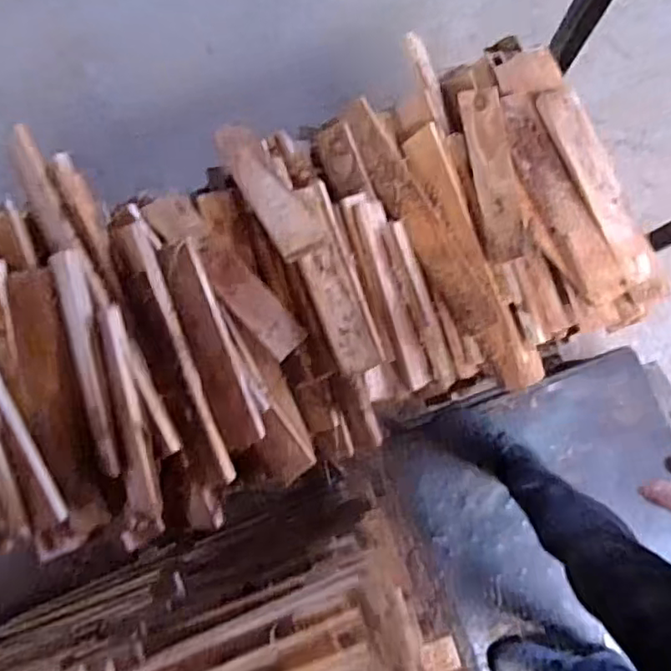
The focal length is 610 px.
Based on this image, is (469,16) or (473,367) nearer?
(473,367)

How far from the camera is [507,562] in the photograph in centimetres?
108.5

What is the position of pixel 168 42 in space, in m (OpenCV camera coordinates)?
(-0.607, -1.061, 2.207)

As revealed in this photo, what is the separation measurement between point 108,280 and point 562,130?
0.777 m

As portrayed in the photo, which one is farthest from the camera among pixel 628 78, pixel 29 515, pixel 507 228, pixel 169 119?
pixel 169 119

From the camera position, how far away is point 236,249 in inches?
39.34

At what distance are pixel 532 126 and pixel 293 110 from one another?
1430 mm

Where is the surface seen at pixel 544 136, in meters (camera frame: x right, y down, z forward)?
(0.356, -0.339, 1.036)

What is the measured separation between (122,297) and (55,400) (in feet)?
0.565

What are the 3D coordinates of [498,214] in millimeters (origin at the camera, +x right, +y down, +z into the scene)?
(270, -201, 1007)

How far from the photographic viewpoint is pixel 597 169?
1020 mm

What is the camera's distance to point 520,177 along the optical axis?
1.026m

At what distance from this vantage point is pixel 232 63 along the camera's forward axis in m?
2.237

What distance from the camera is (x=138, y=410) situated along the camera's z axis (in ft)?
2.726

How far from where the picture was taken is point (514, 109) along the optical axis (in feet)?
3.438

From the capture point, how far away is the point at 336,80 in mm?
2238

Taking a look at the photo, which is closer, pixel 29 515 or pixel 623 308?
pixel 29 515

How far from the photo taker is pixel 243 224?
1.019m

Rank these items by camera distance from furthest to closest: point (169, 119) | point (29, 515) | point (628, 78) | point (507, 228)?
point (169, 119) > point (628, 78) > point (507, 228) > point (29, 515)

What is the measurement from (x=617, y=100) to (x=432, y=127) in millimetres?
1320

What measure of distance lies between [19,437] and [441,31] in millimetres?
1945

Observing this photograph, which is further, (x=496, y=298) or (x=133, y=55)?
(x=133, y=55)

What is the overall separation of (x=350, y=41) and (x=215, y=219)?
1.511m
